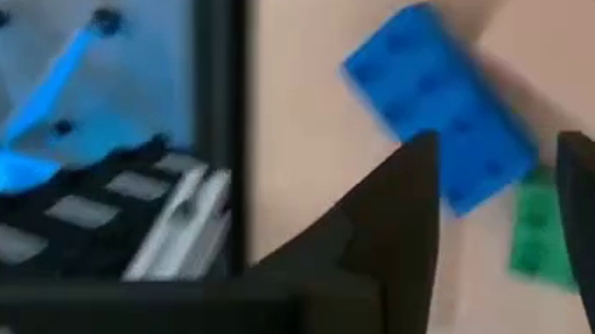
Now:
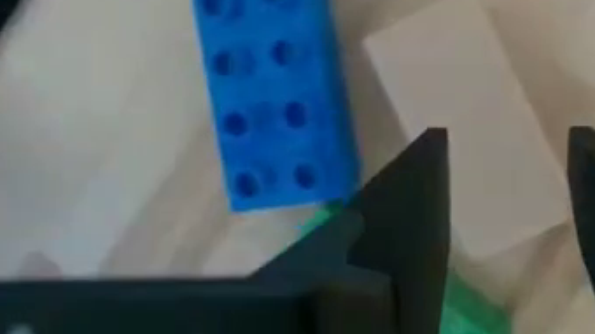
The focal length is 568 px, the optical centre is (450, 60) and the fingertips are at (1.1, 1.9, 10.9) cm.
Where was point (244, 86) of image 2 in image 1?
[413, 123]
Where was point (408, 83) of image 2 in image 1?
[531, 58]
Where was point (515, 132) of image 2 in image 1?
out of view
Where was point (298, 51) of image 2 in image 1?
[439, 78]
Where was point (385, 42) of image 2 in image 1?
[497, 35]
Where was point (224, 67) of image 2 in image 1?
[393, 116]
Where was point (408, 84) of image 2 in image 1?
[532, 60]
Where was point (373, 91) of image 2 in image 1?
[515, 78]
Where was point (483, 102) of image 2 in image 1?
out of view
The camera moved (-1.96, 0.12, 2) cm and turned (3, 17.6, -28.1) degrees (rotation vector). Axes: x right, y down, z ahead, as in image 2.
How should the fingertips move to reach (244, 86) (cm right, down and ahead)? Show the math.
Same point in image 1: (413, 123)
Lens distortion: small
With the camera's turn undone = (413, 123) rotated by (-3, -17.6, 28.1) degrees = (199, 87)
Shift in x = 199 − 244 = -45 px
Pixels from centre = 199 − 450 = -251 px
Depth = (focal length × move right − pixels from centre × move ahead) / shift = (568 × (-1.96) − (-251) × 2) / (-45) = (-1113.28 − (-502)) / (-45) = -611.28 / (-45) = 13.6 cm
Right of the camera = (x − centre x) × depth / focal length = (244 − 450) × 13.6 / 568 = -4.9 cm
Down from the camera = (y − centre y) × depth / focal length = (86 − 60) × 13.6 / 568 = 0.6 cm
Offset = (right, down, depth) − fingertips = (-4.9, 0.6, 13.6) − (1.1, 1.9, 10.9) = (-6.0, -1.3, 2.7) cm
Between the fingers? no
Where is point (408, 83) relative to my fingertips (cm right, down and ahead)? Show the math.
Same point in image 1: (531, 58)
Lens distortion: small
With the camera's turn undone = (531, 58) rotated by (-3, -17.6, 28.1) degrees = (346, 83)
Shift in x = 346 − 408 = -62 px
Pixels from centre = 346 − 450 = -104 px
Depth = (focal length × move right − pixels from centre × move ahead) / shift = (568 × (-1.96) − (-104) × 2) / (-62) = (-1113.28 − (-208)) / (-62) = -905.28 / (-62) = 14.6 cm
Right of the camera = (x − centre x) × depth / focal length = (408 − 450) × 14.6 / 568 = -1.1 cm
Down from the camera = (y − centre y) × depth / focal length = (83 − 60) × 14.6 / 568 = 0.6 cm
Offset = (right, down, depth) − fingertips = (-1.1, 0.6, 14.6) − (1.1, 1.9, 10.9) = (-2.2, -1.3, 3.7) cm
Between the fingers? no
